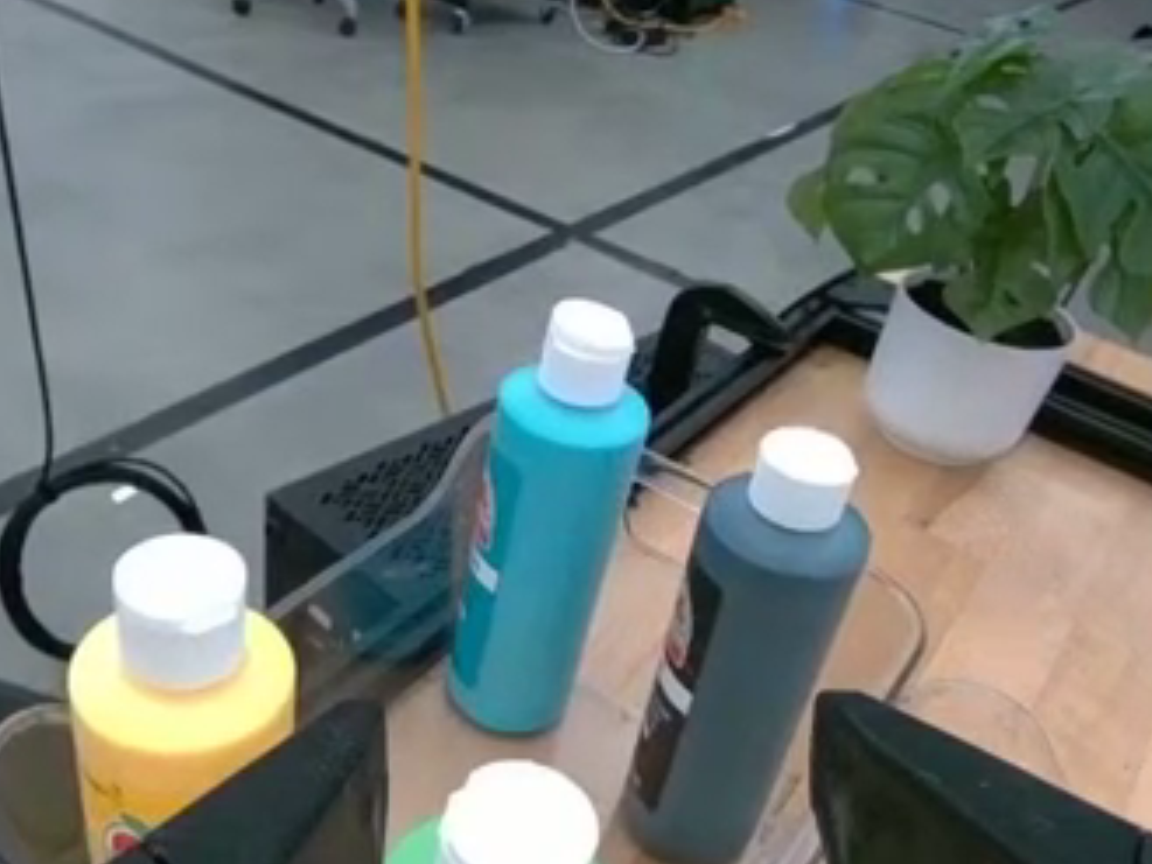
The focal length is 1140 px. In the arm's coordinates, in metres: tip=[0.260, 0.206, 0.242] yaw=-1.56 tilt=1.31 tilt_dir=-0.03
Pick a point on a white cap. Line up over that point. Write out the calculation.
White cap: at (519, 823)
Where the gripper would land: below the picture
Offset right in the picture ≈ 0.007 m
Offset up in the picture ≈ 0.053 m
Picture right, in the arm's axes = (cos(yaw), sin(yaw)) = (cos(-1.56), sin(-1.56)) = (0.011, -1.000)
Picture up, in the arm's axes = (-sin(yaw), cos(yaw)) = (1.000, 0.011)
Move = offset right × picture right + offset up × picture up = 0.007 × (0.011, -1.000) + 0.053 × (1.000, 0.011) = (0.053, -0.006) m
Target = tip + move = (0.260, 0.206) + (0.053, -0.006) = (0.313, 0.200) m
Length of the move = √(0.053² + (-0.006)²) = 0.053 m
Lined up already (within 0.02 m)? 0.053 ≥ 0.02, so no
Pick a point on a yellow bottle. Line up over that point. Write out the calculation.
Yellow bottle: at (183, 666)
Where the gripper would land: below the picture
Offset right in the picture ≈ -0.061 m
Offset up in the picture ≈ 0.096 m
Picture right, in the arm's axes = (cos(yaw), sin(yaw)) = (cos(-1.56), sin(-1.56)) = (0.011, -1.000)
Picture up, in the arm's axes = (-sin(yaw), cos(yaw)) = (1.000, 0.011)
Move = offset right × picture right + offset up × picture up = -0.061 × (0.011, -1.000) + 0.096 × (1.000, 0.011) = (0.095, 0.062) m
Target = tip + move = (0.260, 0.206) + (0.095, 0.062) = (0.355, 0.268) m
Length of the move = √(0.095² + 0.062²) = 0.113 m
Lined up already (within 0.02 m)? 0.113 ≥ 0.02, so no
